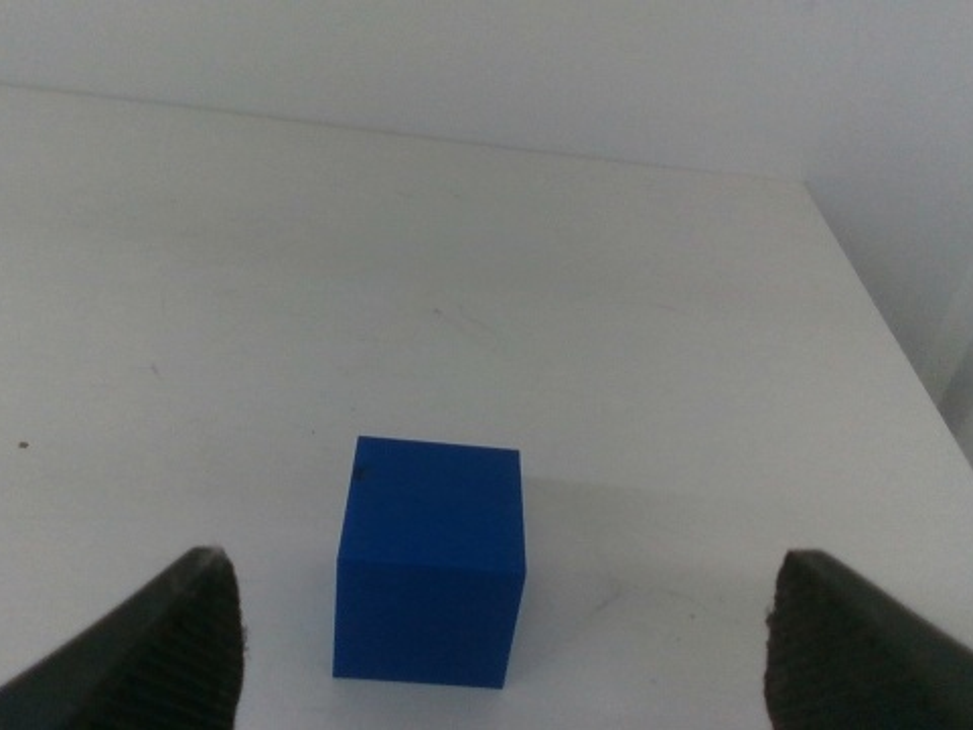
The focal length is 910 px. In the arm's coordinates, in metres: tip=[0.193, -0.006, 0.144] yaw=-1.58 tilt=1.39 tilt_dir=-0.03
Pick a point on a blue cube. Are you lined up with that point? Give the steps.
Blue cube: pixel (432, 536)
Spot straight below the gripper: below the image
Gap right in the image: about -0.006 m
Gap up in the image: about 0.102 m
Image right, in the arm's axes = (cos(yaw), sin(yaw)) = (cos(-1.58), sin(-1.58)) = (-0.009, -1.000)
Image up, in the arm's axes = (-sin(yaw), cos(yaw)) = (1.000, -0.009)
Move = gap right * image right + gap up * image up = -0.006 * (-0.009, -1.000) + 0.102 * (1.000, -0.009) = (0.102, 0.005) m
New position = tip + move = (0.193, -0.006) + (0.102, 0.005) = (0.295, -0.001) m
Length of the move = sqrt(0.102^2 + 0.005^2) = 0.102 m
Lined up (within 0.02 m)? 0.102 >= 0.02, so no
